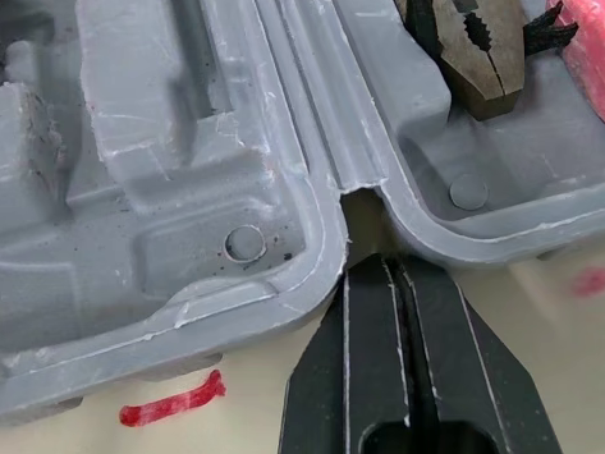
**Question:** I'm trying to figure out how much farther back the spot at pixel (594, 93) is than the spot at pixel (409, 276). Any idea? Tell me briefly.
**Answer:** I'd say 2.3 centimeters.

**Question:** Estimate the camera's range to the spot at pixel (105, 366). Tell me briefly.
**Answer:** Maybe 7.5 centimeters.

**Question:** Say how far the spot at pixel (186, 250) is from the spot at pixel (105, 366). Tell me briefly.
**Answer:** It's about 2.9 centimeters.

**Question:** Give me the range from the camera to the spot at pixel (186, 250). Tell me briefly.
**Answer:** Maybe 9.9 centimeters.

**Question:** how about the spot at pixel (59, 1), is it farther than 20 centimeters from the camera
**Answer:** No.

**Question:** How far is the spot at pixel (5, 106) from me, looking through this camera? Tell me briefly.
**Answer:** Estimated at 10.3 centimeters.

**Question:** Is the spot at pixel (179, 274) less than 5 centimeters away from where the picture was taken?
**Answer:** No.

